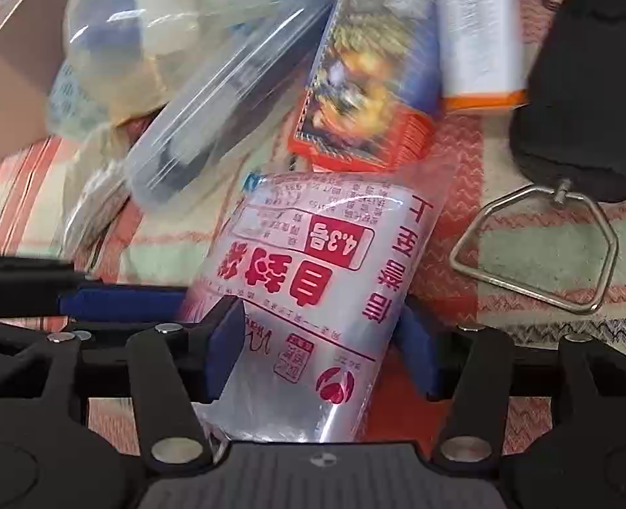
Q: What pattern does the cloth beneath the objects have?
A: The cloth has a pattern of stripes and zigzag lines in red, cream and green tones.
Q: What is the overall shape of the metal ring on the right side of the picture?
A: An angular, roughly trapezoidal loop.
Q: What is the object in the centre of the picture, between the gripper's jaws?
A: It is a clear plastic packet printed with red Chinese characters.
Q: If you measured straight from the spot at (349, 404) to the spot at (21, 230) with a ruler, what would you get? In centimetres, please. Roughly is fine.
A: 40 centimeters
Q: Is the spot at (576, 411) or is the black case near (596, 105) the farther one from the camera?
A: the black case near (596, 105)
